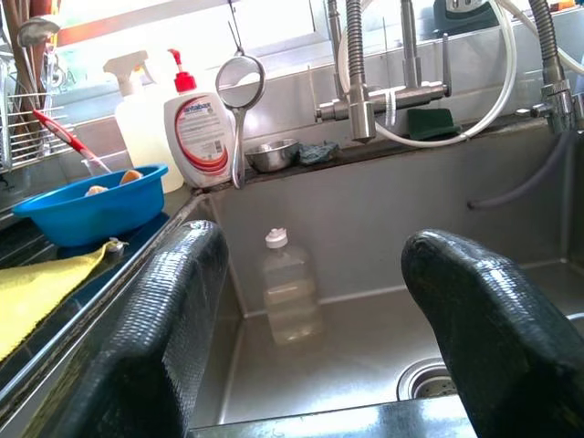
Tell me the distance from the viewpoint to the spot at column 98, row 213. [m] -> 0.366 meters
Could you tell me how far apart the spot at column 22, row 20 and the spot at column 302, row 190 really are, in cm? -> 40.7 centimeters
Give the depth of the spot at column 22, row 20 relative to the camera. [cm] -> 44.5 centimeters
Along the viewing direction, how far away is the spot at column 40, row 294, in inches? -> 11.0 inches
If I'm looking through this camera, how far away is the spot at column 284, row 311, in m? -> 0.517 meters
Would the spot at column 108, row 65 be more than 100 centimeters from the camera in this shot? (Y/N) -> N
